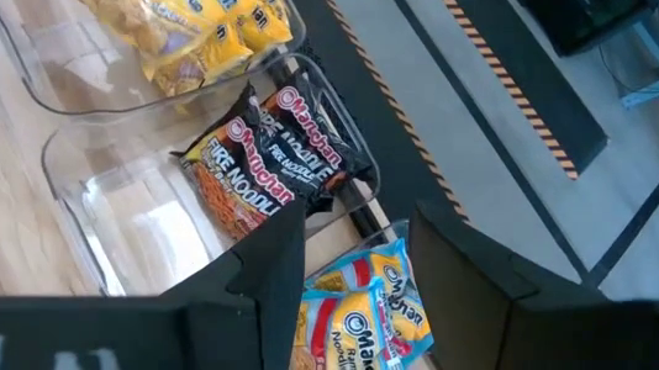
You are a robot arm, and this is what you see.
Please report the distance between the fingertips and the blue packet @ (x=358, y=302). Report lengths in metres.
0.268
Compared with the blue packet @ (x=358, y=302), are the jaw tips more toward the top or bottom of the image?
top
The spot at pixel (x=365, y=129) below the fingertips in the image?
no
